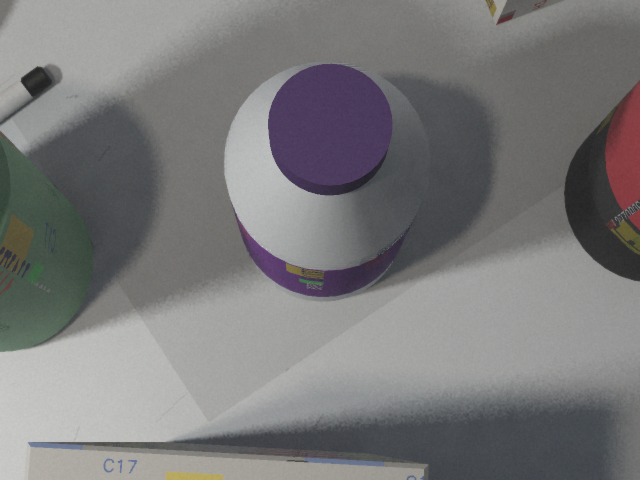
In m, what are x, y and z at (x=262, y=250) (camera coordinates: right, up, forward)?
(-0.016, -0.003, 0.370)

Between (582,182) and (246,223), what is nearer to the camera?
(246,223)

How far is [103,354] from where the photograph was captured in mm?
441

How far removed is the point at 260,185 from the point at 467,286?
130 millimetres

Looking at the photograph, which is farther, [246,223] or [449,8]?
[449,8]

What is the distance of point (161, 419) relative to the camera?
438mm

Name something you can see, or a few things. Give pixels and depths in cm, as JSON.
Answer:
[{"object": "bottle", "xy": [325, 178], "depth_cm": 31.1}]

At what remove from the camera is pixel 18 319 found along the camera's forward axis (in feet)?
1.252

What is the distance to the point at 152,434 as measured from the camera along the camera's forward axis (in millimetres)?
437

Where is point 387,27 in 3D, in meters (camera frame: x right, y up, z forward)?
(0.024, 0.075, 0.460)

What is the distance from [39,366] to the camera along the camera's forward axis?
1.445 ft

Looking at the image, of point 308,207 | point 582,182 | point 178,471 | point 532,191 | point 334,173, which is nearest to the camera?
point 178,471

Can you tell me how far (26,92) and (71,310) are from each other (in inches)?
3.09

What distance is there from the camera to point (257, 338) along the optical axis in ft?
1.451

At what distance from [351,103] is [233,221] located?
142 mm

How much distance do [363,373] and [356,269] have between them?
0.260ft

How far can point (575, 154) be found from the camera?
0.450 m

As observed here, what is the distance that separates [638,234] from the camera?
0.390m
